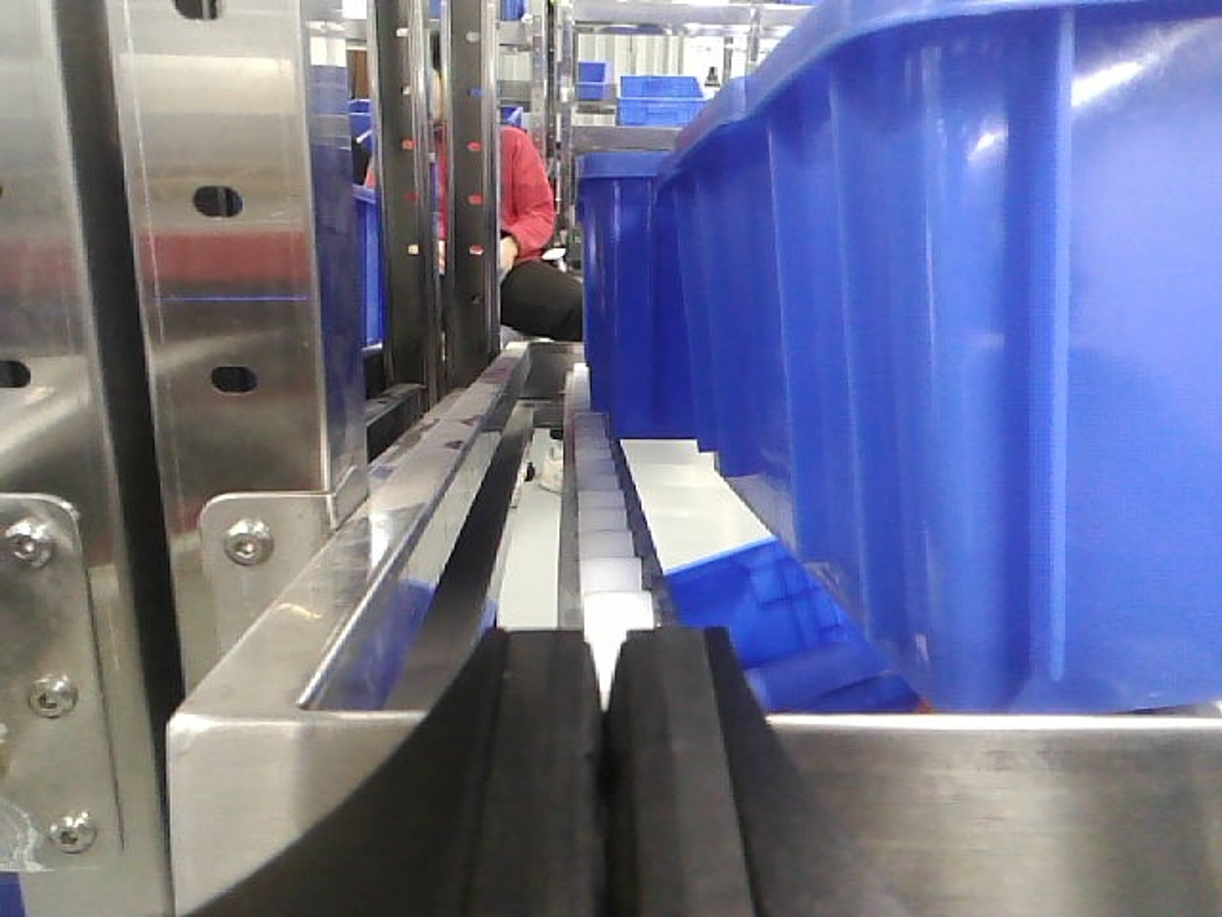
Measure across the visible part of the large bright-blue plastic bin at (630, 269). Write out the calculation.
Real span ≈ 17.4 cm
Endpoints: (621, 153), (643, 437)
Apparent span = sqrt((643 - 621)^2 + (437 - 153)^2) = 285 px
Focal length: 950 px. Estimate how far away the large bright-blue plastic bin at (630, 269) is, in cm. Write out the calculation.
Depth = focal length * real span / apparent span = 950 * 17.4 / 285 = 58.0 cm
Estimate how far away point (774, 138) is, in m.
0.288
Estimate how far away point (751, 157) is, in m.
0.328
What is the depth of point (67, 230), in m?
0.259
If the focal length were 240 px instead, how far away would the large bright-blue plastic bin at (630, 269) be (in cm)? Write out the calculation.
Depth = focal length * real span / apparent span = 240 * 17.4 / 285 = 14.7 cm
